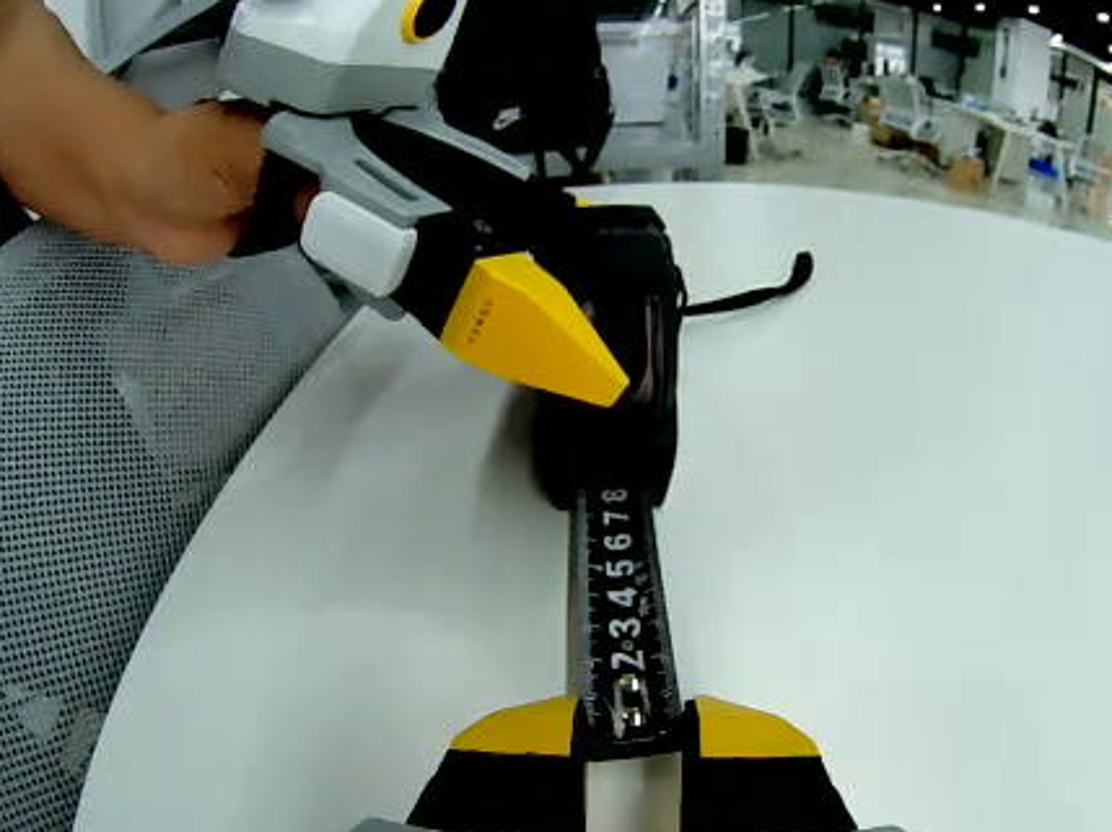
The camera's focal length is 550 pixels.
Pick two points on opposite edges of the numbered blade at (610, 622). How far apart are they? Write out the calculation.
Real size ≈ 2.3 cm
Opposite edges: (577, 623), (668, 622)
Size in pixels = √((668 - 577)² + (623 - 622)²) = 91 px
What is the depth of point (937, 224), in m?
0.443
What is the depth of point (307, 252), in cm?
12.5
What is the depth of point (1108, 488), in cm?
17.6
